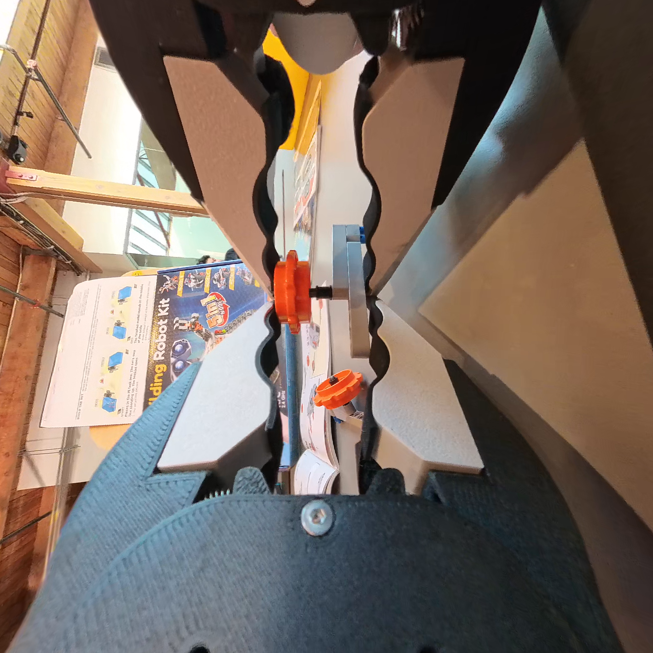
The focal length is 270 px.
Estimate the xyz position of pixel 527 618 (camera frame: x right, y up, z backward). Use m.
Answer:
(0.029, -0.042, -0.039)

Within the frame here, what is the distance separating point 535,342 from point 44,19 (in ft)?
22.281

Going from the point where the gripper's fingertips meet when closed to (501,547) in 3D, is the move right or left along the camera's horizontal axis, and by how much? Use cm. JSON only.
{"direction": "right", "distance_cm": 3.0}

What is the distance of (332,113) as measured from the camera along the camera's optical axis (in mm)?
288

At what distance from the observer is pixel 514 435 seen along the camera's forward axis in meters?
0.068

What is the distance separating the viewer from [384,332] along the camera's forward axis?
0.106 m

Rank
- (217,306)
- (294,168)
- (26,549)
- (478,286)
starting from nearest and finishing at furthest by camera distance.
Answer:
(478,286), (217,306), (294,168), (26,549)

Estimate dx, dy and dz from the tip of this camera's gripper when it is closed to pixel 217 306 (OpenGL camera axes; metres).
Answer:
(-0.172, 0.018, -0.282)

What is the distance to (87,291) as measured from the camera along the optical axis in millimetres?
549

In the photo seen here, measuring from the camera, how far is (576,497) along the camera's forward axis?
0.074 meters

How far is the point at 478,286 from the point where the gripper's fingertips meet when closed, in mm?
76

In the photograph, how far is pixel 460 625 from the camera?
3.9 cm

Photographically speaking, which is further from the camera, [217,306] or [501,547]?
[217,306]

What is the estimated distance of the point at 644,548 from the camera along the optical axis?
61mm

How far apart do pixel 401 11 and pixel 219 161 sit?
6.2 cm

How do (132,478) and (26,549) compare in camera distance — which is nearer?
(132,478)

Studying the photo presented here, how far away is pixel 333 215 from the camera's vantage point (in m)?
0.275

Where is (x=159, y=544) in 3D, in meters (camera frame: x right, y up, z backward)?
(-0.028, -0.037, -0.047)

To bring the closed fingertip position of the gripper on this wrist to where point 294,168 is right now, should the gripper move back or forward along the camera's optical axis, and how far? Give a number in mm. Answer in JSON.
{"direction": "forward", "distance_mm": 334}

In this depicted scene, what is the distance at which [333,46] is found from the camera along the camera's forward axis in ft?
0.280

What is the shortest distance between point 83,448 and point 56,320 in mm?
1834

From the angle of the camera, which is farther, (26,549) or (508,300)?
(26,549)

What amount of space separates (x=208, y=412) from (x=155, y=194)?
363.7 cm

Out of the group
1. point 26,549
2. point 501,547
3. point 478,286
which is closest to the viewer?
point 501,547

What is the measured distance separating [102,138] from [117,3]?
6.079 m

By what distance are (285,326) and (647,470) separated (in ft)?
1.255

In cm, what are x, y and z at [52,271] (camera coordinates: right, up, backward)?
(-359.3, 72.5, -359.3)
